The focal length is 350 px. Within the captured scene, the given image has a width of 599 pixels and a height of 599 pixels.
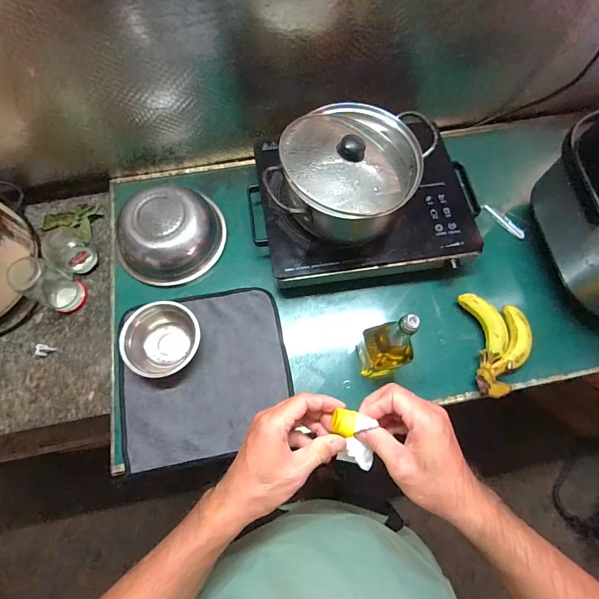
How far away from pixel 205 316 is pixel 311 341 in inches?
8.03

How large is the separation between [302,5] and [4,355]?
0.804m

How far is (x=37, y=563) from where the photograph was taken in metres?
1.270

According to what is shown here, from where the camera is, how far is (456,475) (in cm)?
31.2

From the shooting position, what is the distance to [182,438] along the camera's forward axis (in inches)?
22.73

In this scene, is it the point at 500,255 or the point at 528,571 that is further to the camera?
the point at 500,255

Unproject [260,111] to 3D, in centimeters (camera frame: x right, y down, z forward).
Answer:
(-7.8, -38.0, 70.6)

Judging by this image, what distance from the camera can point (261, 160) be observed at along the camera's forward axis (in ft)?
2.377

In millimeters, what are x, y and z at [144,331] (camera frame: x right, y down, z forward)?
(-269, 56, 608)

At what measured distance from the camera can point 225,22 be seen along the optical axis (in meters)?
0.550

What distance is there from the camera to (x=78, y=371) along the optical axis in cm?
64.4

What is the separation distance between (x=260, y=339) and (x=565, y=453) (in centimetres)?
140.9

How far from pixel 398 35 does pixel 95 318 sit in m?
0.771

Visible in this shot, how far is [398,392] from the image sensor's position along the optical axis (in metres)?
0.342

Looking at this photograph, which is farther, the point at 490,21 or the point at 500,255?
the point at 500,255

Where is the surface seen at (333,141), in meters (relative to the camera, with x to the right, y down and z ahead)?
(0.053, -0.249, 0.551)

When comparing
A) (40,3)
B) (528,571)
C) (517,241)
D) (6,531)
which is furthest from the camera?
(6,531)

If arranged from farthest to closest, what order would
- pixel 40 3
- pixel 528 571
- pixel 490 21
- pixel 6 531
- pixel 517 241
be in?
1. pixel 6 531
2. pixel 517 241
3. pixel 490 21
4. pixel 40 3
5. pixel 528 571

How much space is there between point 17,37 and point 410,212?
691mm

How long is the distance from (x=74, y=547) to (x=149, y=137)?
1.498 metres

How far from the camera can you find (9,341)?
66.6 centimetres

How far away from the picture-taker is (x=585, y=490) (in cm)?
129.0

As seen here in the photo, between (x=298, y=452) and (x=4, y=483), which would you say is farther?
(x=4, y=483)
